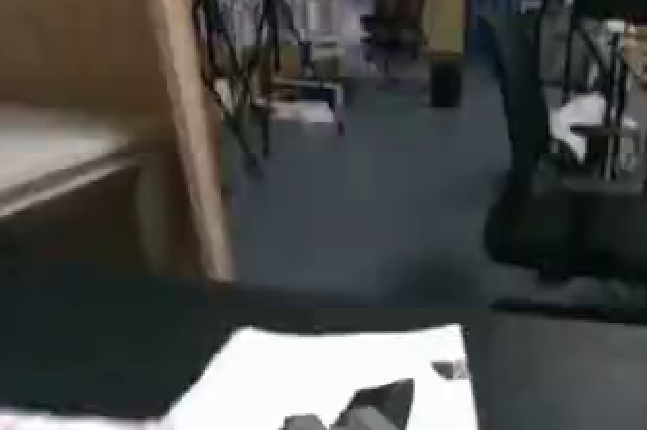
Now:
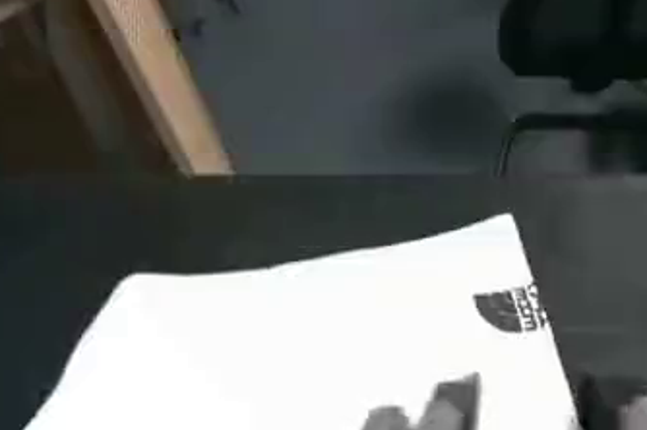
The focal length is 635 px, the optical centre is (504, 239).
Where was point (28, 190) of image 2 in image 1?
[182, 277]
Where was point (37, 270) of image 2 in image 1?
[194, 317]
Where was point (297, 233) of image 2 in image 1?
[343, 316]
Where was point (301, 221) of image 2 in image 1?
[346, 311]
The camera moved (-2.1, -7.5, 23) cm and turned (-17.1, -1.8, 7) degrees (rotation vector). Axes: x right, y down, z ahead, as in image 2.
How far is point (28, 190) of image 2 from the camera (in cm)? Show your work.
Same point in image 1: (182, 277)
Lens distortion: too large to triangulate
Depth by eye ≈ 33.3 cm
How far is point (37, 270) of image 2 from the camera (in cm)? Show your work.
Same point in image 1: (194, 317)
Lens distortion: too large to triangulate
Depth by eye ≈ 28.4 cm
